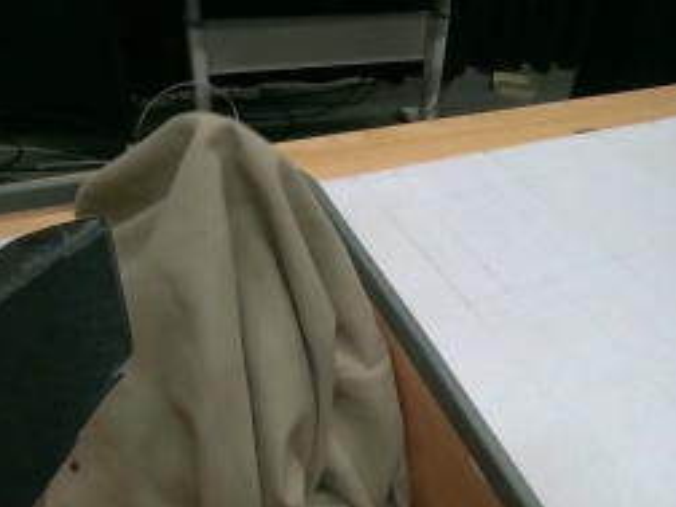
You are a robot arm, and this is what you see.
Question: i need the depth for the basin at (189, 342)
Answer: Basin not found.

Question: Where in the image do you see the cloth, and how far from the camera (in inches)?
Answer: (232, 382), 6.2 in

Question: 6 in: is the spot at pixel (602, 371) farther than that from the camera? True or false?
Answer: True.

